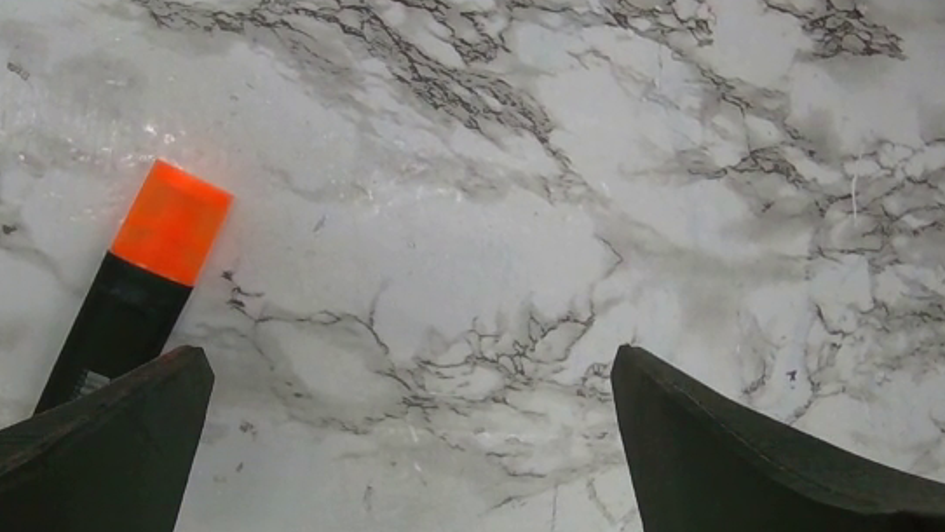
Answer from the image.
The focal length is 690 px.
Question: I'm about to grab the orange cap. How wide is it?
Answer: About 3 cm.

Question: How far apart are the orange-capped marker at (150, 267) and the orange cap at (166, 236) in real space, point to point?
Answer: About 1 cm.

